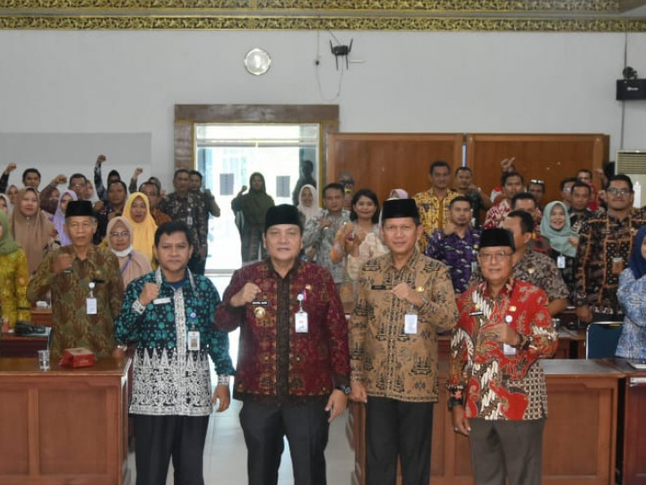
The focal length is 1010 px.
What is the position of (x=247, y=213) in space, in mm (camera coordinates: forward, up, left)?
(11996, 340, 893)

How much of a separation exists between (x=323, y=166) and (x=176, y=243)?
29.9 ft

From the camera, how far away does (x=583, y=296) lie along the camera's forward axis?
7515mm

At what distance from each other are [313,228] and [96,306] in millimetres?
3240

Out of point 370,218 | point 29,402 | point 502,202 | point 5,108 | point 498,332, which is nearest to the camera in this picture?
point 498,332

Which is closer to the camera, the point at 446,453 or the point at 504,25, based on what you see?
the point at 446,453

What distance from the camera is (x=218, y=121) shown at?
1327 centimetres

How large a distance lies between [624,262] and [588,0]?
6905 millimetres

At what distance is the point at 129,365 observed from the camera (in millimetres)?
5750

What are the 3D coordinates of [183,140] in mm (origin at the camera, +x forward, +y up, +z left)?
(13239, 1339, 1833)

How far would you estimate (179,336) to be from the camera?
179 inches

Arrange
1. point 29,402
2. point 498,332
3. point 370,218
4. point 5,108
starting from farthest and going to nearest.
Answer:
1. point 5,108
2. point 370,218
3. point 29,402
4. point 498,332

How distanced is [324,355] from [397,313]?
0.37 metres

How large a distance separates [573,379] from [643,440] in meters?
0.53

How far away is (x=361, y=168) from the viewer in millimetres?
13493

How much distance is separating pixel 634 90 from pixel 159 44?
20.3 feet

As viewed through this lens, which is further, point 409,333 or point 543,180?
point 543,180

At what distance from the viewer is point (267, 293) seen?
445 cm

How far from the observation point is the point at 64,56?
43.0 ft

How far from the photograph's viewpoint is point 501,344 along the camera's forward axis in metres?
4.49

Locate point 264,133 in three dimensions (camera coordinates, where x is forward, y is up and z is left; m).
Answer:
(13.68, 1.48, 0.79)

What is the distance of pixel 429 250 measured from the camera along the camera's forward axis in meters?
7.13

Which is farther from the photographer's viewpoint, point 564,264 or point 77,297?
point 564,264
